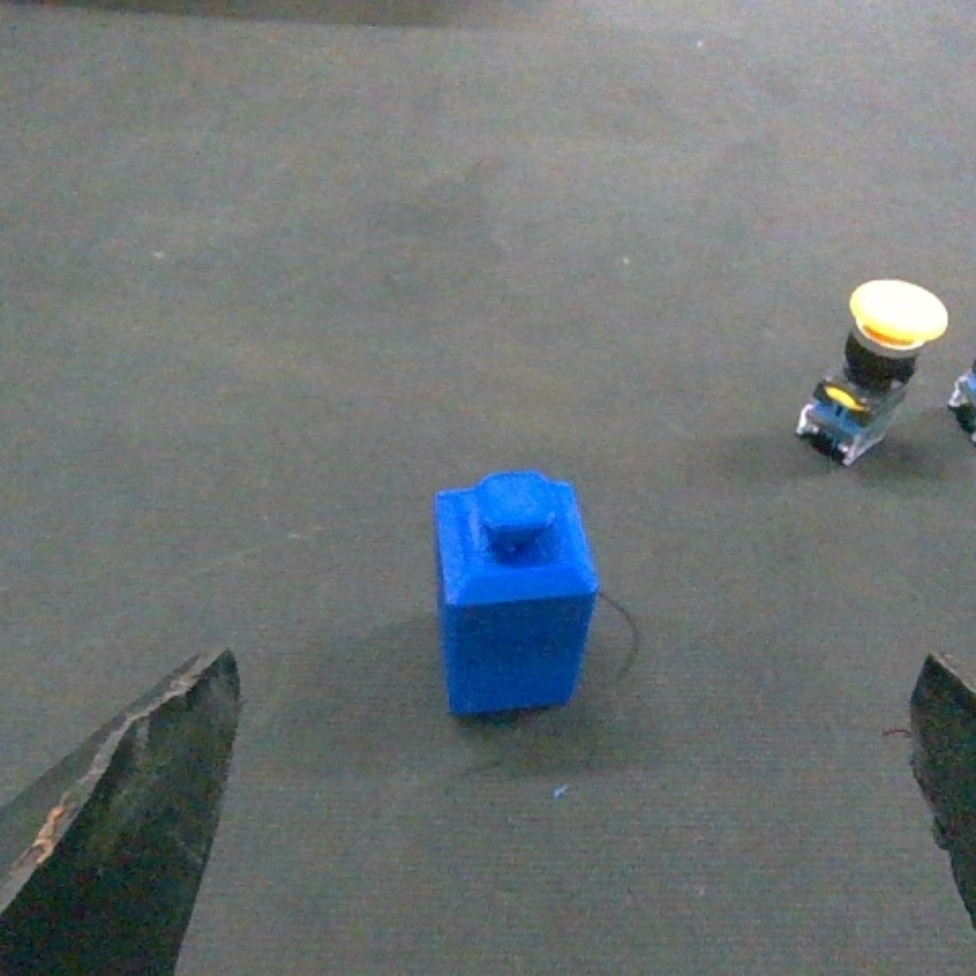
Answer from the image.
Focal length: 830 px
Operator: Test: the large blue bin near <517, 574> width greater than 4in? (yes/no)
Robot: No
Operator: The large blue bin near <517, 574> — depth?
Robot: 24.0cm or so.
